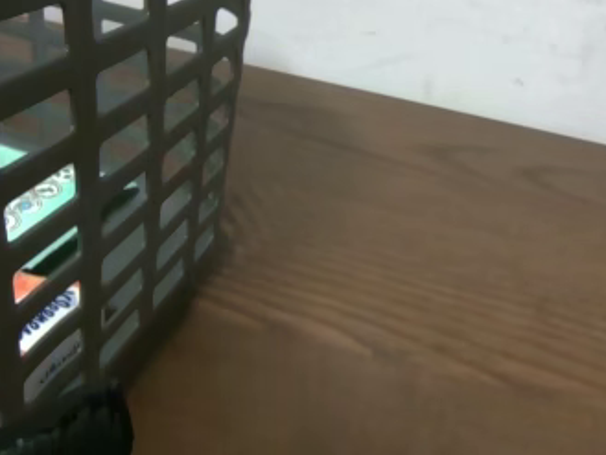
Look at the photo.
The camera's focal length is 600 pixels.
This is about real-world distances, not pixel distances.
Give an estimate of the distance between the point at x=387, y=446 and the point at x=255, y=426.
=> The segment joining the point at x=387, y=446 and the point at x=255, y=426 has a length of 6.2 cm.
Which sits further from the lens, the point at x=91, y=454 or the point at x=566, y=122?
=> Comparing how far the point at x=566, y=122 and the point at x=91, y=454 are from the camera, the farther is the point at x=566, y=122.
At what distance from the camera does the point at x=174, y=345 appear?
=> The estimated depth of the point at x=174, y=345 from the camera is 32.2 cm.
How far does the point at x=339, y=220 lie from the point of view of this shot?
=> The point at x=339, y=220 appears at a camera distance of 41.9 cm.
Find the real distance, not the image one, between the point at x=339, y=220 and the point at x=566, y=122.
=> Taking depth into account, the point at x=339, y=220 and the point at x=566, y=122 are 29.0 cm apart.
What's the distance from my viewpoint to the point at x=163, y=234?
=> The point at x=163, y=234 is at a depth of 26.8 cm.
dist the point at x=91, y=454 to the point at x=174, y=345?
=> The estimated distance from the point at x=174, y=345 to the point at x=91, y=454 is 23.4 cm.
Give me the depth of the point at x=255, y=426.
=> The camera is separated from the point at x=255, y=426 by 28.6 cm.
